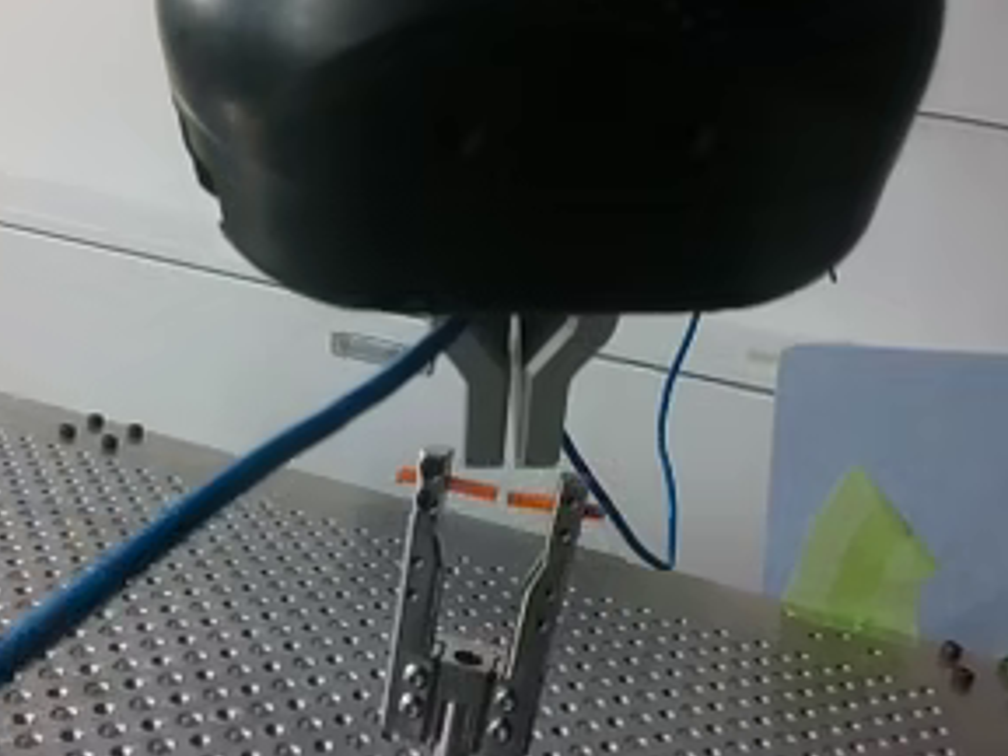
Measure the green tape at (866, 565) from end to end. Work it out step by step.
Physical span ≈ 7.3 cm
Edges: (845, 627), (893, 507)
Apparent span = sqrt((893 - 845)^2 + (627 - 507)^2) = 129 px
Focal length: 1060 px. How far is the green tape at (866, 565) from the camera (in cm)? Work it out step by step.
Distance from the camera = focal length * physical span / apparent span = 1060 * 7.3 / 129 = 60.0 cm
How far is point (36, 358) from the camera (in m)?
1.25
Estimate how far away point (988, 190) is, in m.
1.08
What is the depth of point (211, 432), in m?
1.21
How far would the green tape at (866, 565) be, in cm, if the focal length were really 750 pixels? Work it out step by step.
Distance from the camera = focal length * physical span / apparent span = 750 * 7.3 / 129 = 42.4 cm
